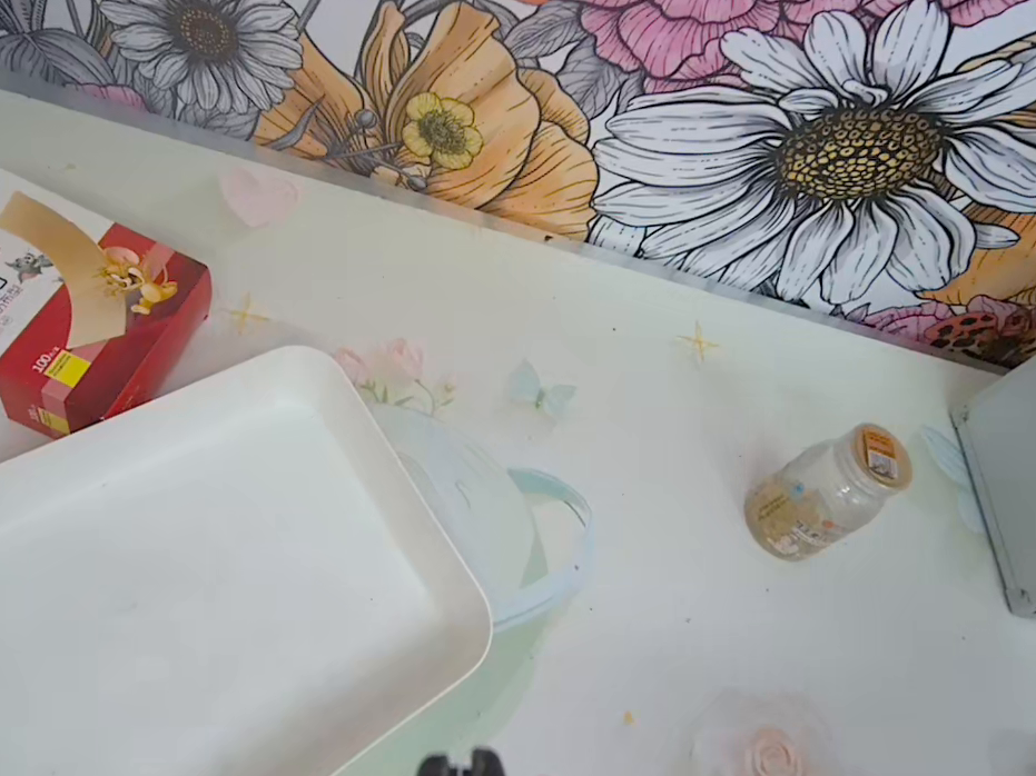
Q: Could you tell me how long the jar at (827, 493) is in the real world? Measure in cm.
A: 10.3
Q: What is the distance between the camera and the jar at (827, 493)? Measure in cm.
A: 43.7
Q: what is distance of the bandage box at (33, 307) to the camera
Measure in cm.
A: 37.4
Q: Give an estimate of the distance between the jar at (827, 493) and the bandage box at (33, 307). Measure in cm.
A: 44.1
